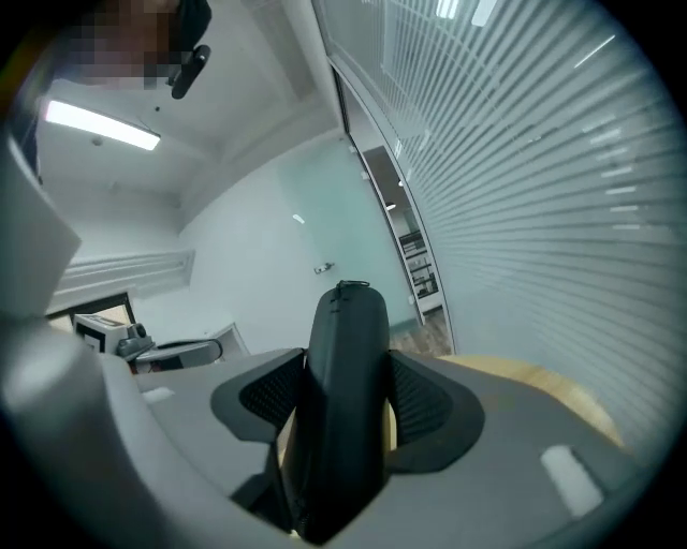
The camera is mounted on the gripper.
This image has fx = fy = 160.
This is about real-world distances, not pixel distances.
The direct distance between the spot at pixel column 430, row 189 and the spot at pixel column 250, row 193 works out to 2.0m.
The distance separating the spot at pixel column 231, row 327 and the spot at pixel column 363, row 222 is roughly 2.3m.
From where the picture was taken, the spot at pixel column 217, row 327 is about 2.1m away.
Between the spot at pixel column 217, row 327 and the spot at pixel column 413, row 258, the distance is 3.1m.
